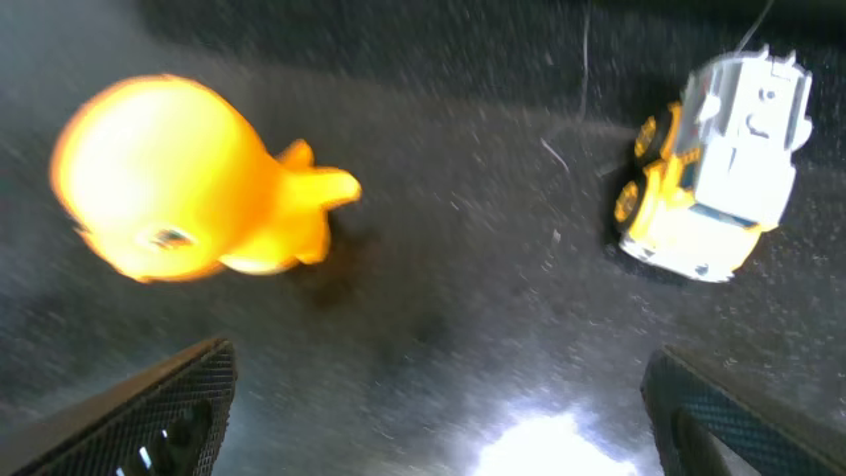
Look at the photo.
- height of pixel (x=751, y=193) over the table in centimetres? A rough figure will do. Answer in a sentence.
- It's 7 centimeters up.
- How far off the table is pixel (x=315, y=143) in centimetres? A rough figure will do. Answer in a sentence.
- It's 0 centimeters up.
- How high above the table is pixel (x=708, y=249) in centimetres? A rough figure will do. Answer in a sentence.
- Its height is 4 centimeters.
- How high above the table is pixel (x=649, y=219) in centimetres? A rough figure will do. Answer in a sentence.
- Its height is 4 centimeters.
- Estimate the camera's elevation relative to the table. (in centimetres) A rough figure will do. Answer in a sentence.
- It's 25 centimeters up.
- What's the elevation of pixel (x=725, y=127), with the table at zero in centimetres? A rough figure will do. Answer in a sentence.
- Its height is 7 centimeters.
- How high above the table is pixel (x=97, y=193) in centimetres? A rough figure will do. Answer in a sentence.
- Its height is 13 centimeters.
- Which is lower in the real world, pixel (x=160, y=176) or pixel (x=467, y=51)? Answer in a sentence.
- It's pixel (x=467, y=51).
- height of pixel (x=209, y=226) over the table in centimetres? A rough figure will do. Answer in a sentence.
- It's 11 centimeters up.
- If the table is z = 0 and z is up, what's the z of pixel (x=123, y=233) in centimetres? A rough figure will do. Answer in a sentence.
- It's 12 centimeters up.
